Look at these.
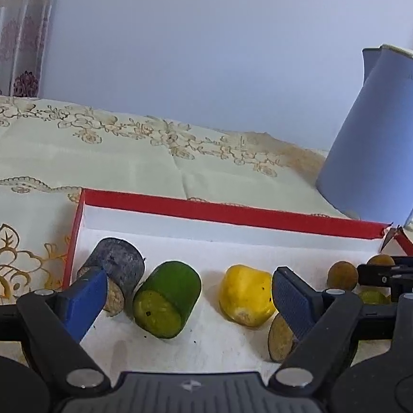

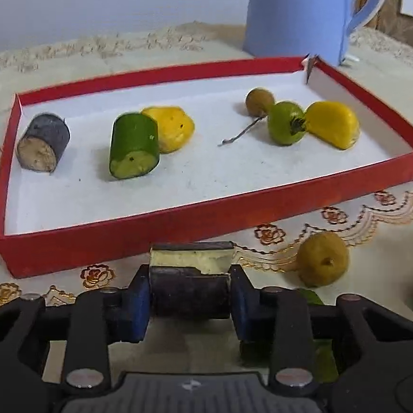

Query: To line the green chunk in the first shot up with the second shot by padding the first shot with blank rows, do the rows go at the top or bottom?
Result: bottom
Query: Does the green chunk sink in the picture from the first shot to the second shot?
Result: no
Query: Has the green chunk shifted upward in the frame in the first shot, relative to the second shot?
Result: no
